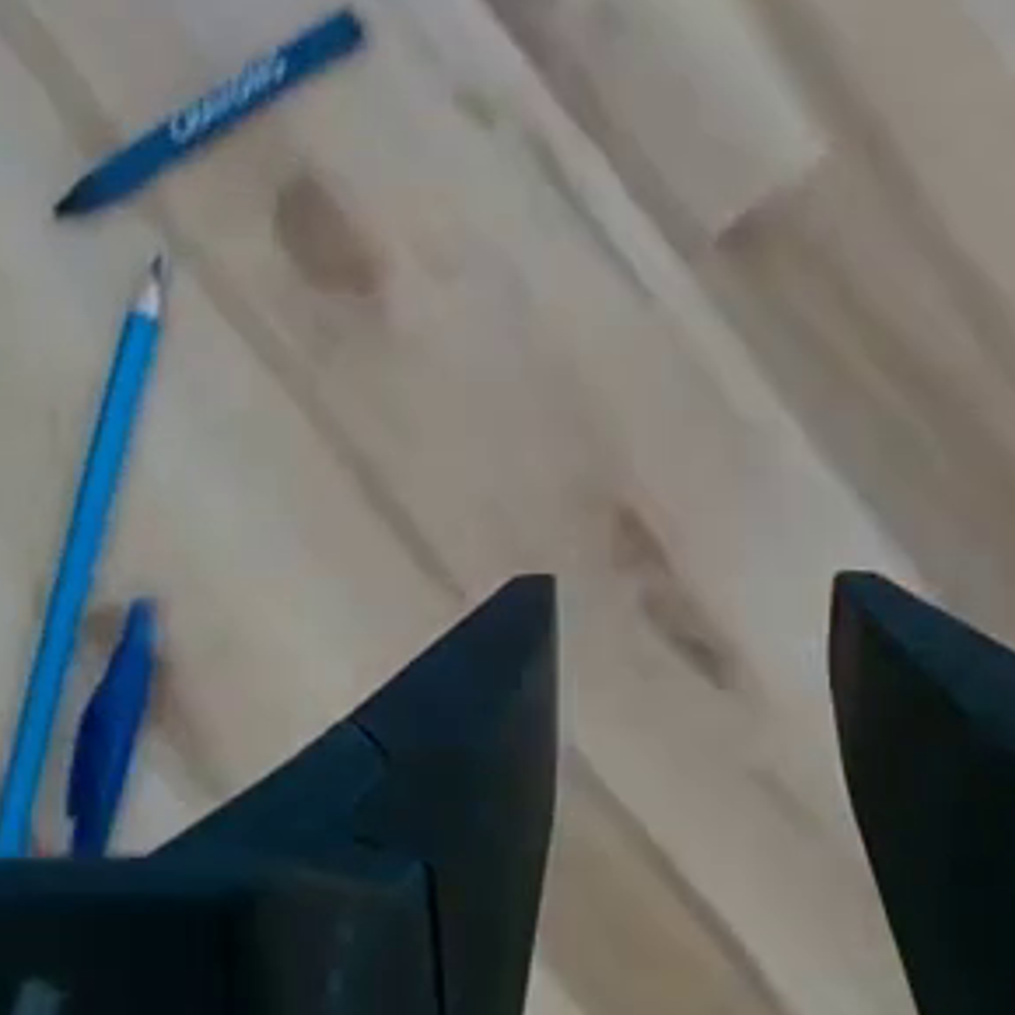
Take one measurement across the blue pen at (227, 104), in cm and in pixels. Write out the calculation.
True size ≈ 8.8 cm
Endpoints: (57, 214), (357, 21)
Size in pixels = √((357 - 57)² + (214 - 21)²) = 357 px
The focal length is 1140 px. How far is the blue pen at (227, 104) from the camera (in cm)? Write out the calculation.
Distance from the camera = focal length × true size / size in pixels = 1140 × 8.8 / 357 = 28.1 cm
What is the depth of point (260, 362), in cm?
28.0
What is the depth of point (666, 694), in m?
0.278
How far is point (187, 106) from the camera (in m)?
0.276
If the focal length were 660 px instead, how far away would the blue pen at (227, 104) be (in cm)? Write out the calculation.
Distance from the camera = focal length × true size / size in pixels = 660 × 8.8 / 357 = 16.3 cm
